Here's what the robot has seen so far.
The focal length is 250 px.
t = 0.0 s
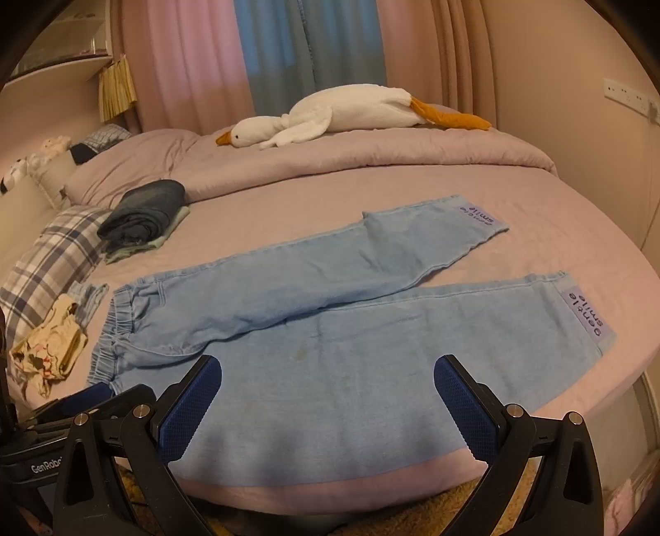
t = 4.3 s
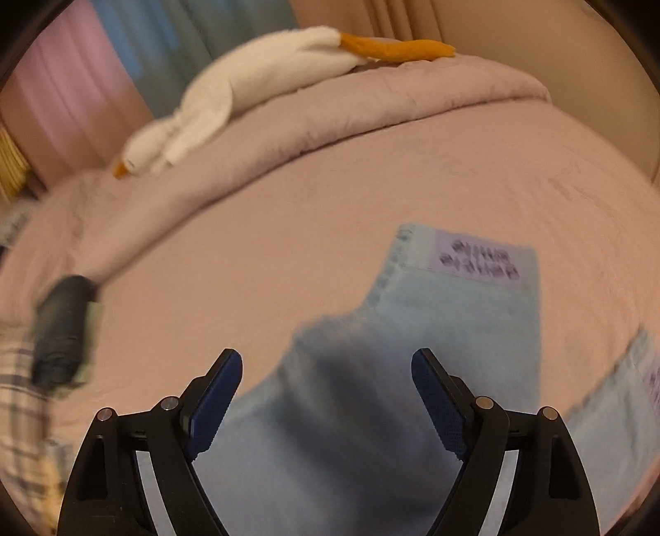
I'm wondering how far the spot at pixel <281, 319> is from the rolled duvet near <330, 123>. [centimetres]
Around 32 cm.

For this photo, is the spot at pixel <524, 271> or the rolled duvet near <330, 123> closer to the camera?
That would be the spot at pixel <524, 271>.

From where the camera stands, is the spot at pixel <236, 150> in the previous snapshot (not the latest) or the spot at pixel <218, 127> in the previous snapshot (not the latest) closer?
Should be the spot at pixel <236, 150> in the previous snapshot (not the latest).

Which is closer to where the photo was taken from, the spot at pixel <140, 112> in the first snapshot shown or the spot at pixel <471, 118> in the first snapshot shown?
The spot at pixel <471, 118> in the first snapshot shown, it seems.

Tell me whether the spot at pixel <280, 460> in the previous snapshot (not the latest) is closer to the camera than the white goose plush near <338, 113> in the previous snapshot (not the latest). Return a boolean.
true

